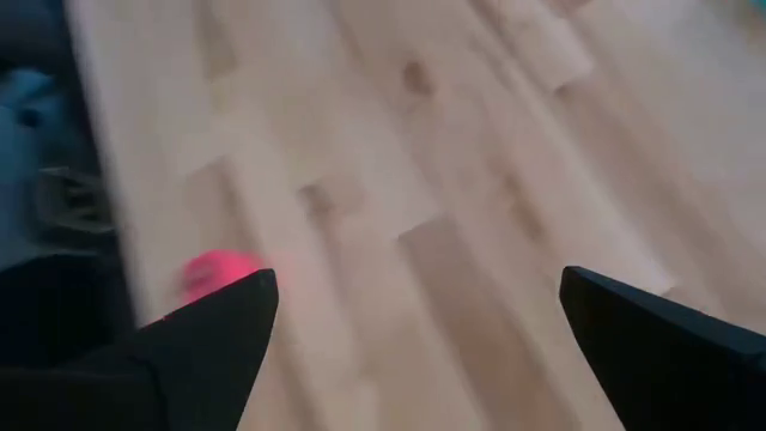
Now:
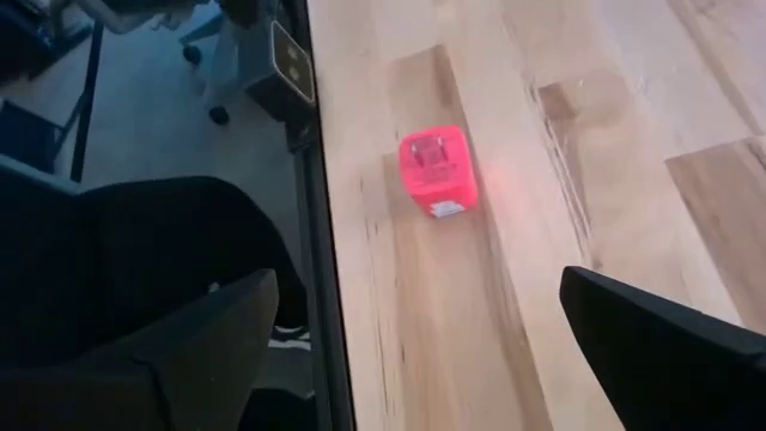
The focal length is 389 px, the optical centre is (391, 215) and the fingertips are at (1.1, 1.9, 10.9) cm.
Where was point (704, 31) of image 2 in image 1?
[411, 128]
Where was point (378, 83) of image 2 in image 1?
[177, 199]
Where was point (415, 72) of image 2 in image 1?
[206, 187]
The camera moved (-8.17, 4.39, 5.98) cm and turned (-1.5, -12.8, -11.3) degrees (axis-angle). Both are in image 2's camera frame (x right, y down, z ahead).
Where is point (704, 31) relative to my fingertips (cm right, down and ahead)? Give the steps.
Match in image 1: (411, 128)
Lens distortion: small
Corrected for the turn = (411, 128) rotated by (1.5, 12.8, 11.3) degrees = (519, 128)
Parallax in x = 519 - 704 = -185 px
Pixels from centre = 519 - 391 = 128 px
Depth = (focal length × move right - pixels from centre × move ahead) / parallax = (389 × (-8.17) - 128 × 5.98) / (-185) = (-3178.13 - 765.44) / (-185) = -3943.57 / (-185) = 21.3 cm
Right of the camera ≈ 17.4 cm
Down from the camera ≈ -10.2 cm
From the fingertips = (right, down, depth) - fingertips = (17.4, -10.2, 21.3) - (1.1, 1.9, 10.9) = (16.3, -12.1, 10.4) cm
Would closing now pinch that exact spot? no
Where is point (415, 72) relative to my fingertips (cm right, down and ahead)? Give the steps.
Match in image 1: (206, 187)
Lens distortion: small
Corrected for the turn = (206, 187) rotated by (1.5, 12.8, 11.3) degrees = (312, 154)
Parallax in x = 312 - 415 = -103 px
Pixels from centre = 312 - 391 = -79 px
Depth = (focal length × move right - pixels from centre × move ahead) / parallax = (389 × (-8.17) - (-79) × 5.98) / (-103) = (-3178.13 - (-472.42)) / (-103) = -2705.71 / (-103) = 26.3 cm
Right of the camera = (x - centre x) × depth / focal length = (415 - 391) × 26.3 / 389 = 1.6 cm
Down from the camera = (y - centre y) × depth / focal length = (72 - 215) × 26.3 / 389 = -9.7 cm
From the fingertips = (right, down, depth) - fingertips = (1.6, -9.7, 26.3) - (1.1, 1.9, 10.9) = (0.5, -11.6, 15.4) cm
Would closing now pinch that exact spot? no
